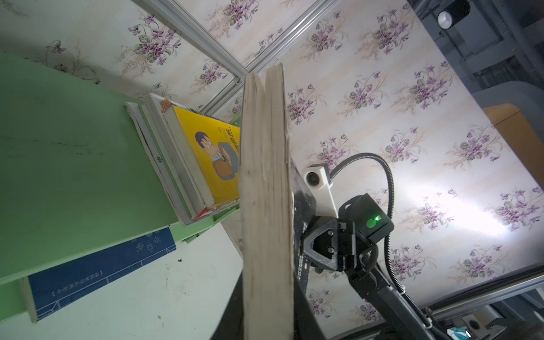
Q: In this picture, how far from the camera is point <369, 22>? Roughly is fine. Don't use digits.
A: sixty-four centimetres
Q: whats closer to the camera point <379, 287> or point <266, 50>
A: point <379, 287>
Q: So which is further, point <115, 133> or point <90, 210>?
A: point <115, 133>
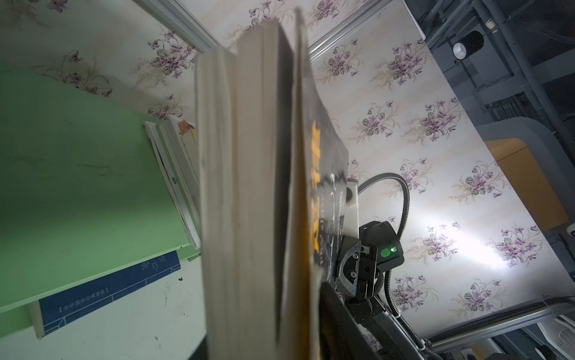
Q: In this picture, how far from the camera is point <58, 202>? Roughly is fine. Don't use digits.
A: seventeen centimetres
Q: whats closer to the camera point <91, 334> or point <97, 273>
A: point <97, 273>
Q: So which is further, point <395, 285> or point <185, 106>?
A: point <395, 285>
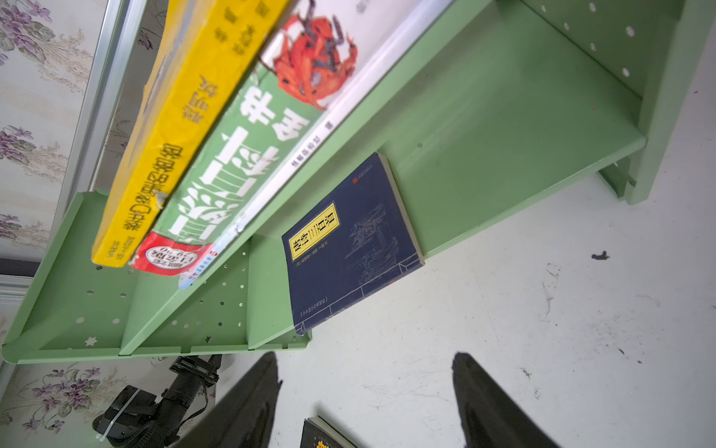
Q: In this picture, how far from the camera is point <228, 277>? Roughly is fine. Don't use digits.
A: forty-three centimetres
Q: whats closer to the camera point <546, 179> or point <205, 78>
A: point <205, 78>
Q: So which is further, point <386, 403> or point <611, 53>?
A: point <386, 403>
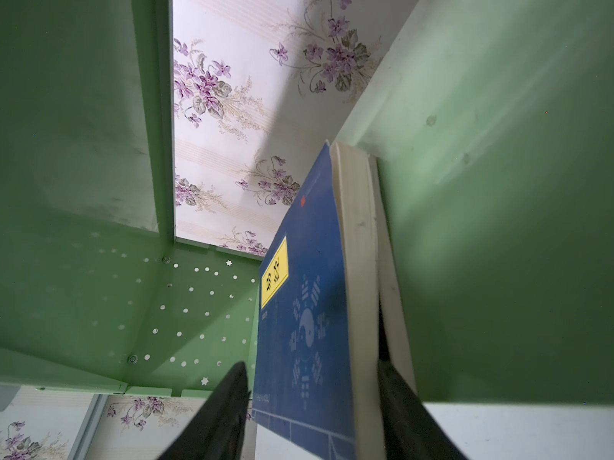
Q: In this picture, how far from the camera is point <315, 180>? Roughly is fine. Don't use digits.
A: sixteen centimetres
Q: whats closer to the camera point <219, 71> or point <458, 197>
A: point <458, 197>
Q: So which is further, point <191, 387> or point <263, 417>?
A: point <191, 387>
